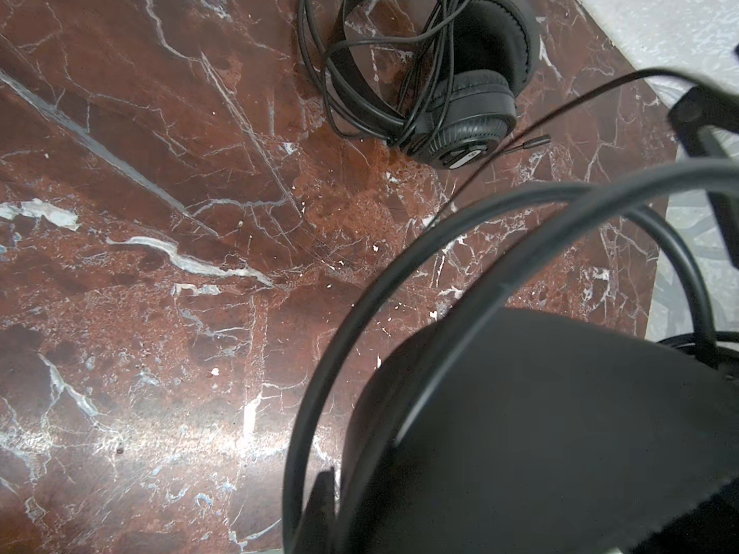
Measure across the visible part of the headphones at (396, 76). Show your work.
Physical span ~ 20.6 cm
Edges: (310, 76), (531, 76)
Span in the image = 531 - 310 = 221 px
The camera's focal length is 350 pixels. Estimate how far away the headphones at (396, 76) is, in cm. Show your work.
Distance from the camera = focal length * physical span / span in the image = 350 * 20.6 / 221 = 32.6 cm
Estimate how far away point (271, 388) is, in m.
0.322
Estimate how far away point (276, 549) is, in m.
0.334
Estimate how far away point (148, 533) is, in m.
0.281
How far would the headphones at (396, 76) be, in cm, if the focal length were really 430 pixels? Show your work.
Distance from the camera = focal length * physical span / span in the image = 430 * 20.6 / 221 = 40.1 cm
